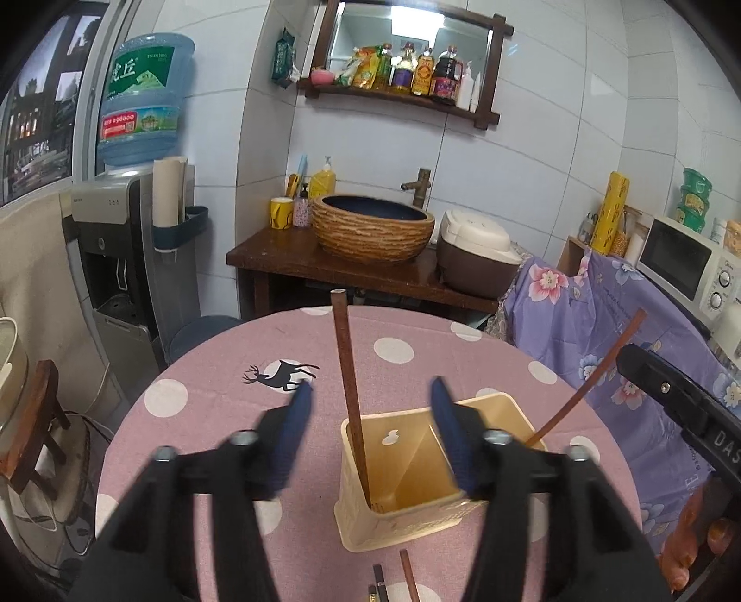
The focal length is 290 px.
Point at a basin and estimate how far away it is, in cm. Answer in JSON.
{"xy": [373, 232], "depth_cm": 70.8}
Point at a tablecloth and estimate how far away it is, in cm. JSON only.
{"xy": [222, 398], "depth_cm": 33.1}
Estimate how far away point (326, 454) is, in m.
0.297
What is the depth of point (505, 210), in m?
1.046
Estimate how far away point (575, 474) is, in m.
0.054
